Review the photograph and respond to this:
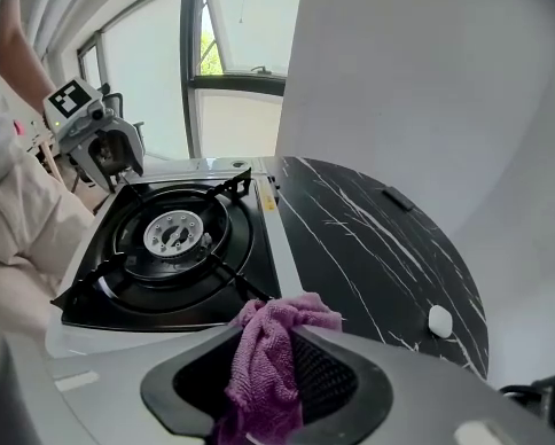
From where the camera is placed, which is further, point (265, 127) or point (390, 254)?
point (265, 127)

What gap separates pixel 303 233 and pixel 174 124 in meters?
1.72

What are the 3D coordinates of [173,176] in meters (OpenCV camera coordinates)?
(-0.167, -0.079, 0.252)

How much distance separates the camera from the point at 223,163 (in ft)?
0.98

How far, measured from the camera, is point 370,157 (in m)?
0.72

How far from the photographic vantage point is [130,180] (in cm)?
23.3

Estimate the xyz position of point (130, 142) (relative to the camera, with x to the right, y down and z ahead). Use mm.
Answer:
(-235, -137, 217)

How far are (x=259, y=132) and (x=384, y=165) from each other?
33.90 inches

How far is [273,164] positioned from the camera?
0.51 metres

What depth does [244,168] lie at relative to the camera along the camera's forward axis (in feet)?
0.97

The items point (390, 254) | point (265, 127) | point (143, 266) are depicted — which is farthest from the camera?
point (265, 127)

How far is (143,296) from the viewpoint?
0.12m

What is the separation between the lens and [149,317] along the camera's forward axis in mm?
108

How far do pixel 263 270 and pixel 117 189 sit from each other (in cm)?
26.5

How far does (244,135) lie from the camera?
49.54 inches

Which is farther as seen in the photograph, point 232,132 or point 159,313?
point 232,132

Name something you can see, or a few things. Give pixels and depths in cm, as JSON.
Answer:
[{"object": "round marble table", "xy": [381, 240], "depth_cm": 34.8}, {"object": "bunched purple cloth", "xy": [265, 365], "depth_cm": 8.0}]

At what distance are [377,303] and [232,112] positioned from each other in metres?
1.43
